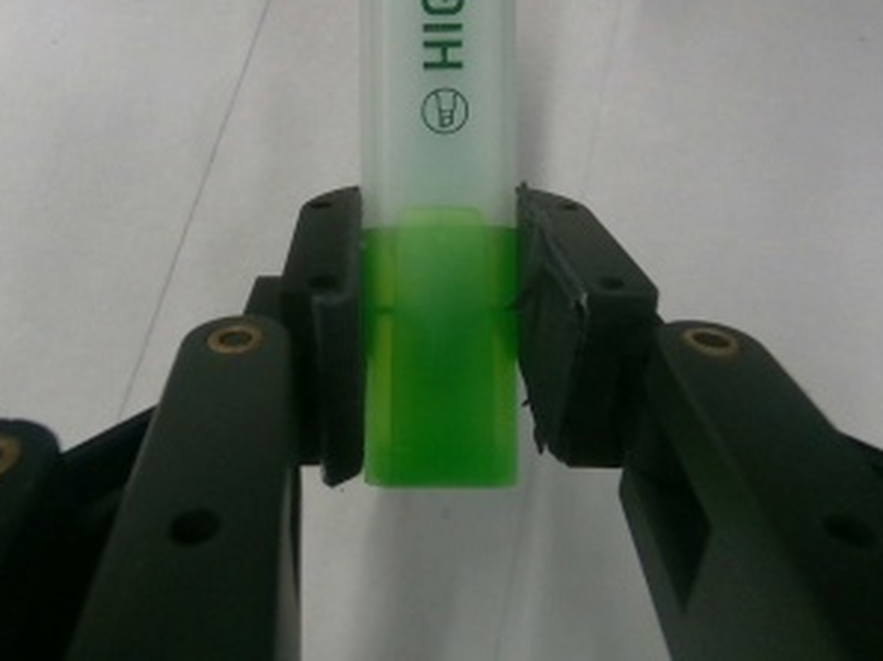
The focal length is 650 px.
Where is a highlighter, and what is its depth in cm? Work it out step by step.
Pixel: (440, 84)
Endpoints: (362, 219), (514, 219)
Apparent span = 514 - 362 = 152 px
Real span ≈ 2.2 cm
Distance = focal length × real span / apparent span = 650 × 2.2 / 152 = 9.4 cm
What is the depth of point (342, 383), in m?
0.080
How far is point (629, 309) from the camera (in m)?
0.078
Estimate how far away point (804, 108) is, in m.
0.161
